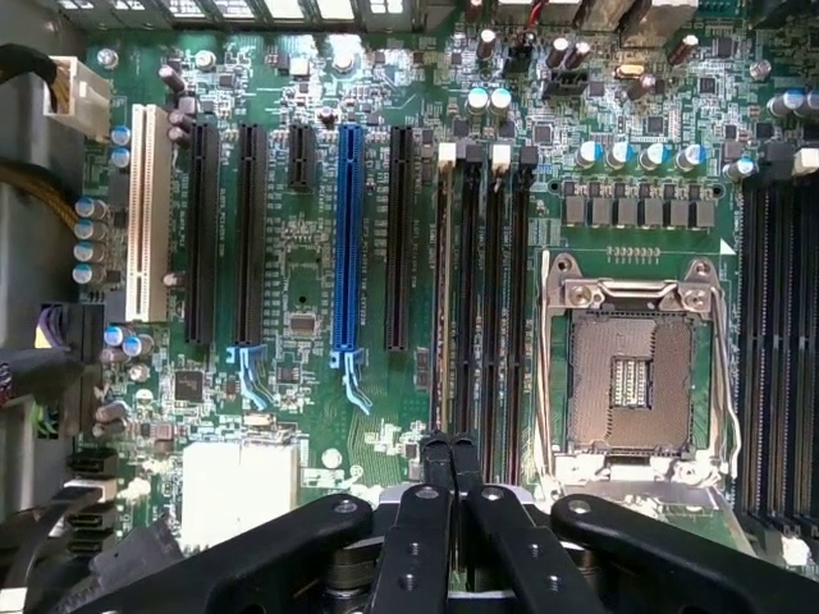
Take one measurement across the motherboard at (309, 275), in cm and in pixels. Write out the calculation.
Physical span ≈ 27.2 cm
Edges: (74, 275), (741, 275)
Span in the image = 741 - 74 = 667 px
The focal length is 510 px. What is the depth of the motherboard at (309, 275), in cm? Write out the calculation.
Depth = focal length * physical span / span in the image = 510 * 27.2 / 667 = 20.8 cm
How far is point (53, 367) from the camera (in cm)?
15.3
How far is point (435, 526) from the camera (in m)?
0.10
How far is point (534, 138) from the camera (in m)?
0.21
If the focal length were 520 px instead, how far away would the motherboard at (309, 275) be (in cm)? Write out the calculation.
Depth = focal length * physical span / span in the image = 520 * 27.2 / 667 = 21.2 cm
